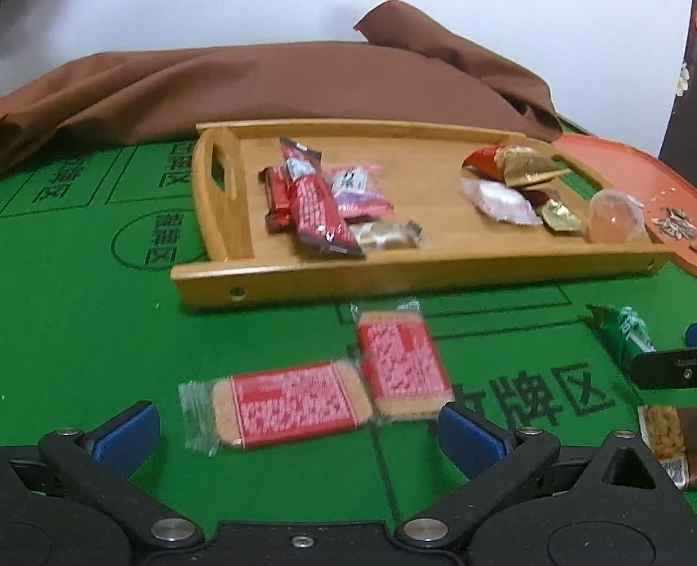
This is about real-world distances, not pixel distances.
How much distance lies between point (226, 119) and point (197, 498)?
1.234 ft

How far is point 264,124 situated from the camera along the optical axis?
0.40 meters

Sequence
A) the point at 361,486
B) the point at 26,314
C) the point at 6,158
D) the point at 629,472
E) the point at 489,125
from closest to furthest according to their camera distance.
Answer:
the point at 629,472, the point at 361,486, the point at 26,314, the point at 6,158, the point at 489,125

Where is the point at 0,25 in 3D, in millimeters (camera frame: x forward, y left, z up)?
(616, 782, 625)

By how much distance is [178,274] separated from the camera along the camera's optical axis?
197mm

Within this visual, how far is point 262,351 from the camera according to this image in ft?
0.66

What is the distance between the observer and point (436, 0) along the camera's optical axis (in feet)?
2.77

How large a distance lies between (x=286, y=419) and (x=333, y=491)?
0.04m

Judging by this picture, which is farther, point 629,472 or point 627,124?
point 627,124

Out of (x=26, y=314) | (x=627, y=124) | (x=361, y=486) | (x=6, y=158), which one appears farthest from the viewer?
(x=627, y=124)

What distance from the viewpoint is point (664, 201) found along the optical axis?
45.1 cm

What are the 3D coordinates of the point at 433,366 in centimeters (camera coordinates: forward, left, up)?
(19.5, -4.0, -3.8)

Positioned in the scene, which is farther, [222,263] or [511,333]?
[511,333]

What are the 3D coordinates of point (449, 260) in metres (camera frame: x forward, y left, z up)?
(0.232, -0.055, 0.013)

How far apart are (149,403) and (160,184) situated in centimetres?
26.1

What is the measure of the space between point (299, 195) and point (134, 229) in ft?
0.41

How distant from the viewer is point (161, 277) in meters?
0.24

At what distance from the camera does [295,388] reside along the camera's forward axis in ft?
0.58

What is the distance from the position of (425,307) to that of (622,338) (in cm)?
12.1

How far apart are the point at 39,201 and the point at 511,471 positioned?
394 millimetres

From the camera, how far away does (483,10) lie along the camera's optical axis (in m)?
0.87

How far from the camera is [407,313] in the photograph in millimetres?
224

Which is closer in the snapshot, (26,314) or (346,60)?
(26,314)
